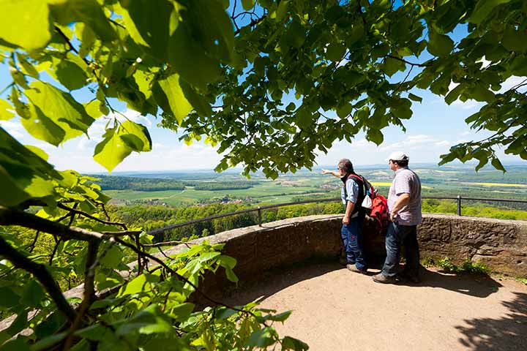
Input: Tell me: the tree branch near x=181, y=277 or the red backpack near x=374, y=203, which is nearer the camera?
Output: the tree branch
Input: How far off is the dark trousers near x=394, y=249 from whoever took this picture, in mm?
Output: 3447 millimetres
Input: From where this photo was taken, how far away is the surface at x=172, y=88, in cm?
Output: 112.5 centimetres
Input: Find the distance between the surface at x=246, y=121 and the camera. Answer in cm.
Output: 297.4 centimetres
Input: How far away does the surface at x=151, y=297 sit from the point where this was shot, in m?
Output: 1.165 metres
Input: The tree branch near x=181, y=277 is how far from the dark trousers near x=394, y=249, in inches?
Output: 122.8 inches
